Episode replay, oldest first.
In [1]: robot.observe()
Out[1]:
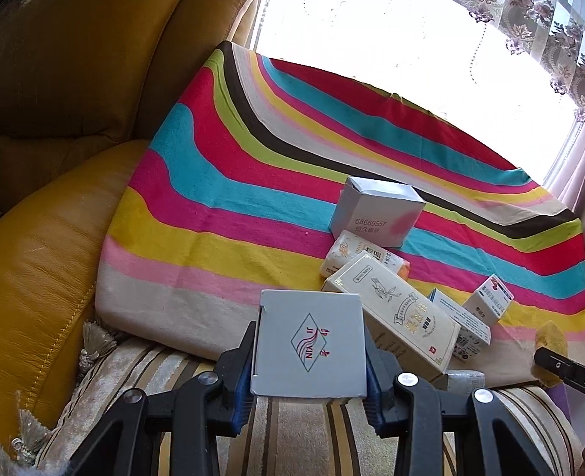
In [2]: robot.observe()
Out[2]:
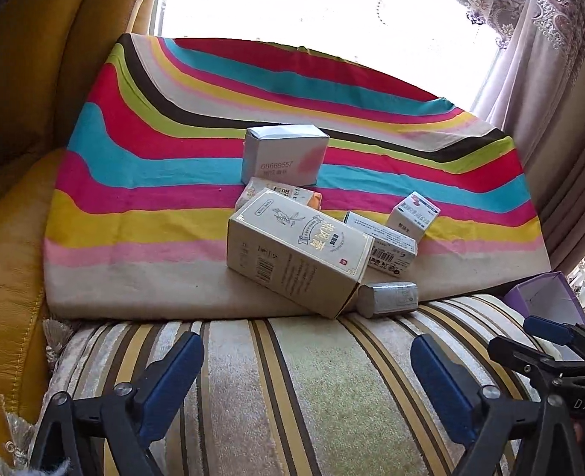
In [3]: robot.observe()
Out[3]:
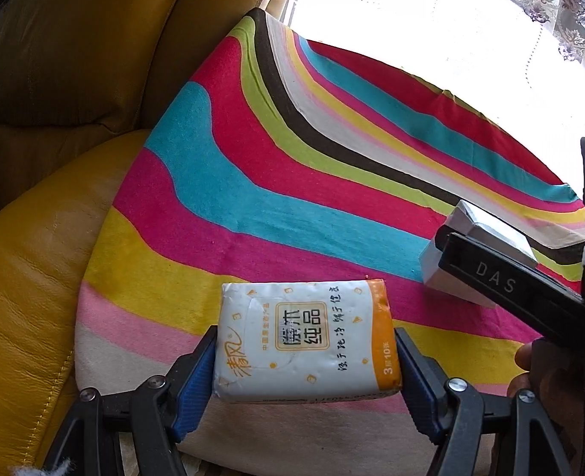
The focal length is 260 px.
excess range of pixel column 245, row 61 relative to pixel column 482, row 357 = 61 mm
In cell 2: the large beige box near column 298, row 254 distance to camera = 166 mm
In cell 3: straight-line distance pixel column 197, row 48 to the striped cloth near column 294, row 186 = 192 mm
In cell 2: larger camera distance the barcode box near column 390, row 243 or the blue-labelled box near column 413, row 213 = the blue-labelled box
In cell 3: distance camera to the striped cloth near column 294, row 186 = 256 mm
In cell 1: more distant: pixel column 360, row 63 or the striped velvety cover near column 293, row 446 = pixel column 360, row 63
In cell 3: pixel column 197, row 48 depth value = 217 mm
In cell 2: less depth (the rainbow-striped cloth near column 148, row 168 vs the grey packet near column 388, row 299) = the grey packet
